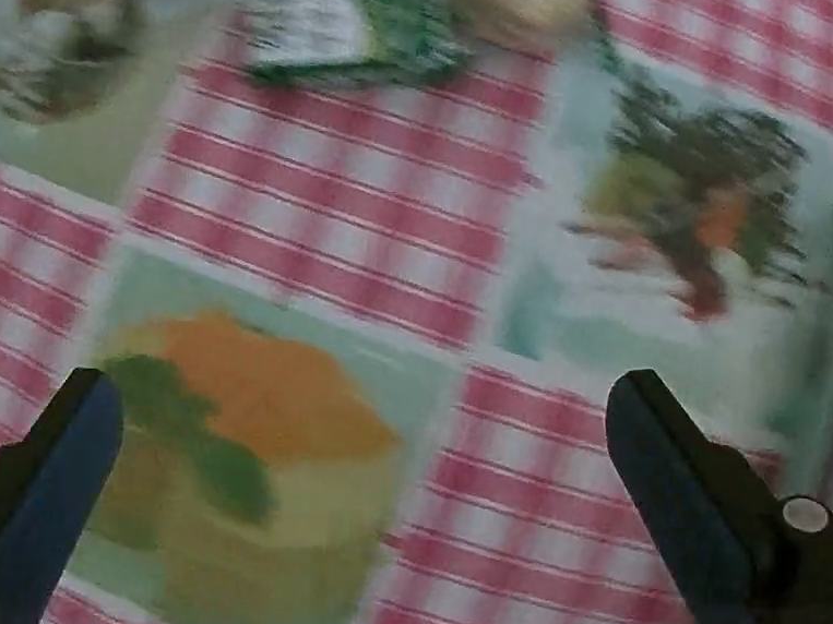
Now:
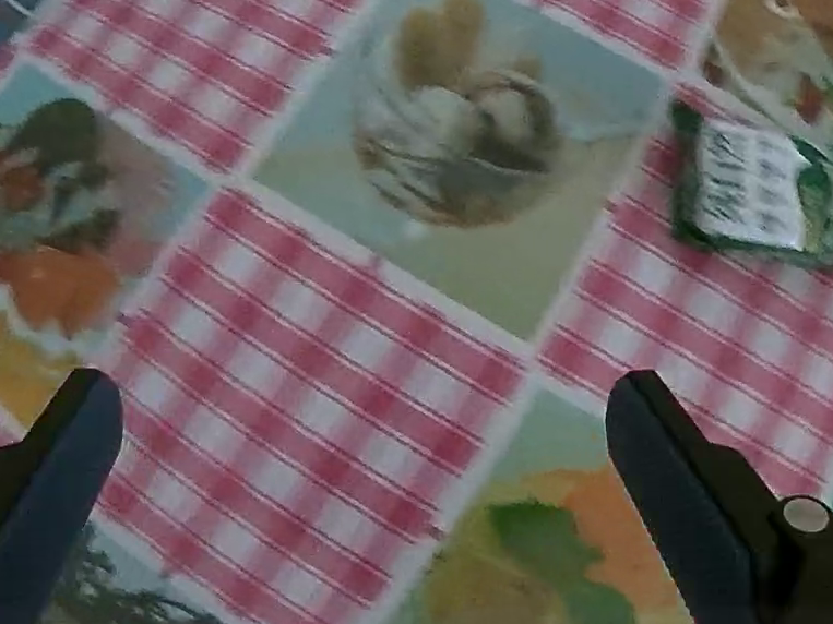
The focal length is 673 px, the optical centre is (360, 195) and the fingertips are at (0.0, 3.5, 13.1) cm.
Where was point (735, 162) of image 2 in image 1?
out of view
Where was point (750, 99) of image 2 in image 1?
out of view
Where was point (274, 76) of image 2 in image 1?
out of view
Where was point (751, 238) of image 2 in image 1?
[301, 60]
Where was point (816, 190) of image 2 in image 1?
[384, 1]
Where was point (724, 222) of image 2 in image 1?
[271, 51]
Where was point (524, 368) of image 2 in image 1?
[113, 230]
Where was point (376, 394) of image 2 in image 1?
[2, 277]
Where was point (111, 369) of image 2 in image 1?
out of view
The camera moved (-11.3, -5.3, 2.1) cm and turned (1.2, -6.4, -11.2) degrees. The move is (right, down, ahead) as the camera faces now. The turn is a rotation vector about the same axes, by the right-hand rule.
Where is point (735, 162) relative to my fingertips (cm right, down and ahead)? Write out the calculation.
In image 1: out of view, so can't triangulate
Depth ≈ 19.9 cm
Right of the camera ≈ 12.5 cm
Down from the camera ≈ -1.1 cm
From the fingertips = (right, down, depth) - fingertips = (12.5, -1.1, 19.9) - (0.0, 3.5, 13.1) = (12.5, -4.6, 6.8) cm
If I closed now, would that point be between the fingertips? no
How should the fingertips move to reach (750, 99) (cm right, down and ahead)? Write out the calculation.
In image 1: out of view, so can't triangulate
Depth ≈ 23.1 cm
Right of the camera ≈ 15.4 cm
Down from the camera ≈ -3.8 cm
From the fingertips = (right, down, depth) - fingertips = (15.4, -3.8, 23.1) - (0.0, 3.5, 13.1) = (15.4, -7.3, 10.0) cm
If I closed now, would that point be between the fingertips? no
